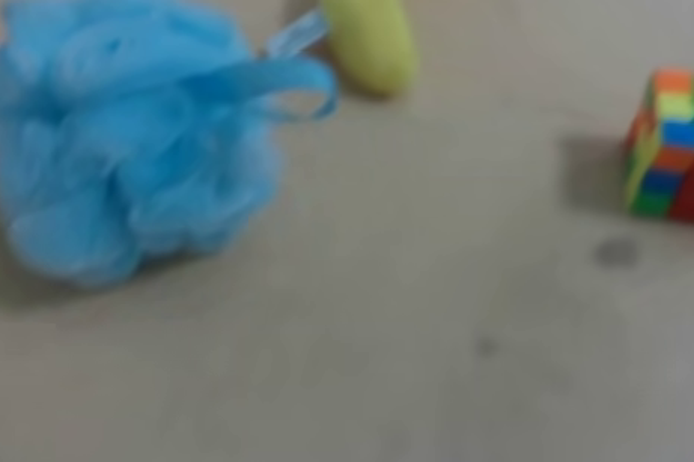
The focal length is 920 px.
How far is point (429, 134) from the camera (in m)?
0.508
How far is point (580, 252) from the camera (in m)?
0.463
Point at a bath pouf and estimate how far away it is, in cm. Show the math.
Pixel: (124, 107)
Endpoints: (56, 278), (196, 3)
Size in pixels = sqrt((196 - 56)^2 + (278 - 3)^2) = 309 px
Real size: about 13.8 cm
Depth = focal length * real size / size in pixels = 920 * 13.8 / 309 = 41.1 cm
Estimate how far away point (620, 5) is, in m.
0.585
